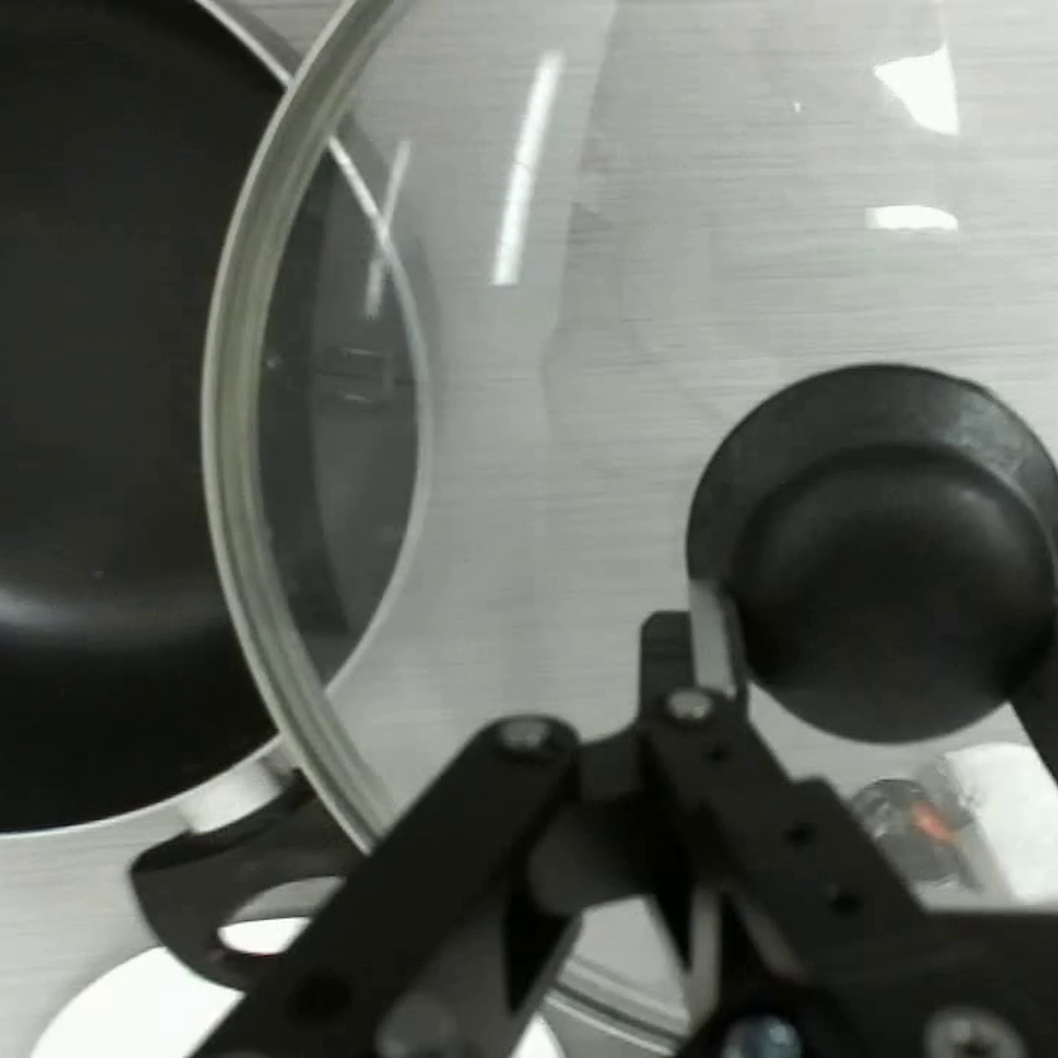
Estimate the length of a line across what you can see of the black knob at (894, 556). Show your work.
Physical span ≈ 5.6 cm
Endpoints: (789, 388), (991, 710)
Span in pixels = √((991 − 789)² + (710 − 388)²) = 380 px
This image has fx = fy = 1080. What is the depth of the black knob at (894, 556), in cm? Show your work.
Depth = focal length × physical span / span in pixels = 1080 × 5.6 / 380 = 15.9 cm
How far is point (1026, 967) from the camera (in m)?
0.091
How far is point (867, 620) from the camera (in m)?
0.148
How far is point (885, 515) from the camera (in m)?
0.145
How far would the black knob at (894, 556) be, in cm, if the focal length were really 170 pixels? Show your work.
Depth = focal length × physical span / span in pixels = 170 × 5.6 / 380 = 2.5 cm
